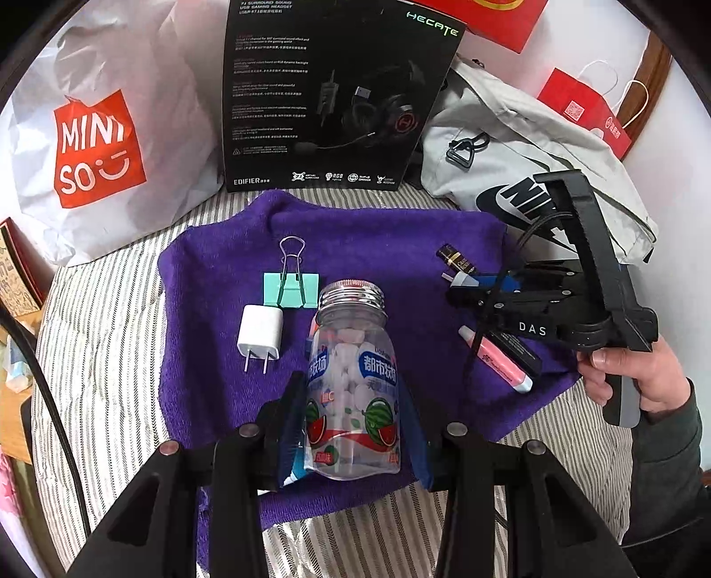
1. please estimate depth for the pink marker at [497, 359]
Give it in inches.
It's about 8.1in away.
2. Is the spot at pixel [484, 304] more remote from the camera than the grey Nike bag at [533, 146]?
nope
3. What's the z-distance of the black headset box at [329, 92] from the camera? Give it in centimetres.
About 19.1cm.
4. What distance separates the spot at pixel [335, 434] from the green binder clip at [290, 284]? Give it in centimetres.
Just about 13.6cm.
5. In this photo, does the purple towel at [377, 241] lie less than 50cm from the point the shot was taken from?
yep
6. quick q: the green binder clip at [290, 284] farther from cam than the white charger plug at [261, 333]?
yep
